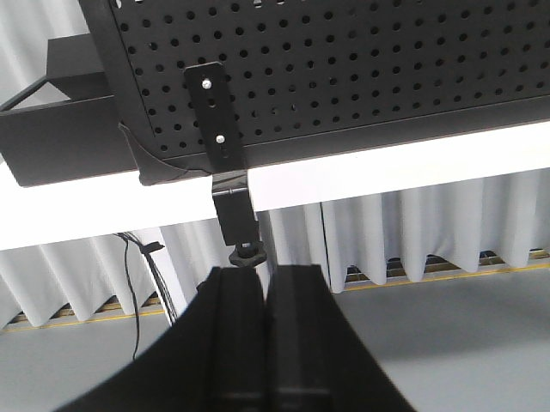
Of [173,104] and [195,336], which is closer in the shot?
[195,336]

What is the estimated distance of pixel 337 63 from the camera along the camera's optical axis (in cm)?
31.9

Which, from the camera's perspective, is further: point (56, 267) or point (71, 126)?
point (56, 267)

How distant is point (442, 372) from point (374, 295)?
1.011 ft

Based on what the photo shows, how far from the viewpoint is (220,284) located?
0.333 ft

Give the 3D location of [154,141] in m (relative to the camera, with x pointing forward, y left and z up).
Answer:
(0.352, 0.091, 0.039)

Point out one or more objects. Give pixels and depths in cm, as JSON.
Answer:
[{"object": "black bracket", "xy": [219, 120], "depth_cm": 33.9}]

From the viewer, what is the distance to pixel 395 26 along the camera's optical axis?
0.307 m

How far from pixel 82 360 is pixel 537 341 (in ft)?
4.243

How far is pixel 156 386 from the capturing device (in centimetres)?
6.5

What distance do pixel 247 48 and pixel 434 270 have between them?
1238mm

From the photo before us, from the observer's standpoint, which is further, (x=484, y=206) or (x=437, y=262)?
(x=437, y=262)

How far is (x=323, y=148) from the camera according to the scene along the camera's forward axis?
0.359 m

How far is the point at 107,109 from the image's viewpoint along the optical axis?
368mm

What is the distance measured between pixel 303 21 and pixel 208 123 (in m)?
0.105

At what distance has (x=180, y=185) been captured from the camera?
368 mm

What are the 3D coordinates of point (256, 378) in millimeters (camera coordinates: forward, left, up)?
(72, 1, -33)

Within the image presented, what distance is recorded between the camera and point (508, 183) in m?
1.212
